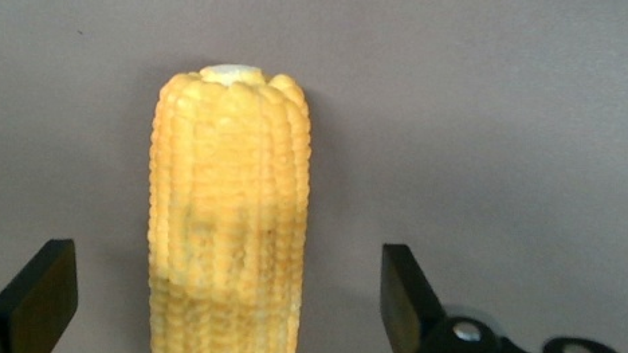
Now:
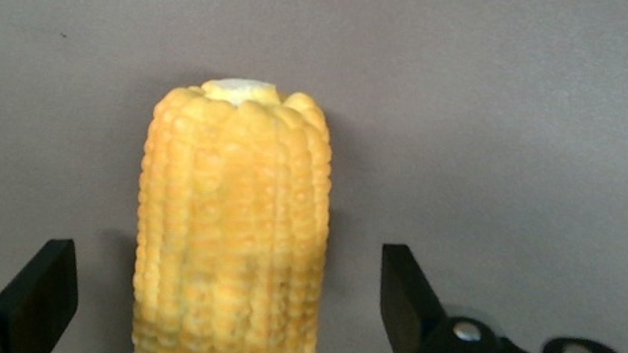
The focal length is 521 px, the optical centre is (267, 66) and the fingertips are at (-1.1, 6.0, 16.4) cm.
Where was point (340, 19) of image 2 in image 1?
[318, 11]
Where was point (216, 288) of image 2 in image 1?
[215, 235]
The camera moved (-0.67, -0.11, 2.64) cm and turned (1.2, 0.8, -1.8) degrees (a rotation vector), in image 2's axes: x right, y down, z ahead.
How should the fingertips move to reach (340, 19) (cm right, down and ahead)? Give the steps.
In image 1: (318, 11)
Lens distortion: small
Corrected for the turn = (318, 11) rotated by (-1.2, -0.8, 1.8) degrees = (312, 24)
Parallax in x = 312 - 340 = -28 px
Pixels from centre = 312 - 267 = 45 px
Depth = (focal length * move right - pixels from centre * move ahead) / parallax = (521 * (-0.67) - 45 * 2.64) / (-28) = (-349.07 - 118.8) / (-28) = -467.87 / (-28) = 16.7 cm
Right of the camera = (x - centre x) * depth / focal length = (340 - 267) * 16.7 / 521 = 2.3 cm
Down from the camera = (y - centre y) * depth / focal length = (19 - 66) * 16.7 / 521 = -1.5 cm
From the fingertips = (right, down, depth) - fingertips = (2.3, -1.5, 16.7) - (-1.1, 6.0, 16.4) = (3.4, -7.5, 0.3) cm
Between the fingers? no
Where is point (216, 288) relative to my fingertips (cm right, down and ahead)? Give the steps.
In image 1: (215, 235)
Lens distortion: small
Corrected for the turn = (215, 235) rotated by (-1.2, -0.8, 1.8) degrees = (202, 246)
Parallax in y = 246 - 288 = -42 px
Pixels from centre = 246 - 66 = 180 px
Depth = (focal length * move down - pixels from centre * move ahead) / parallax = (521 * (-0.11) - 180 * 2.64) / (-42) = (-57.31 - 475.2) / (-42) = -532.51 / (-42) = 12.7 cm
Right of the camera = (x - centre x) * depth / focal length = (216 - 267) * 12.7 / 521 = -1.2 cm
Down from the camera = (y - centre y) * depth / focal length = (288 - 66) * 12.7 / 521 = 5.4 cm
From the fingertips = (right, down, depth) - fingertips = (-1.2, 5.4, 12.7) - (-1.1, 6.0, 16.4) = (-0.1, -0.6, -3.7) cm
Between the fingers? maybe
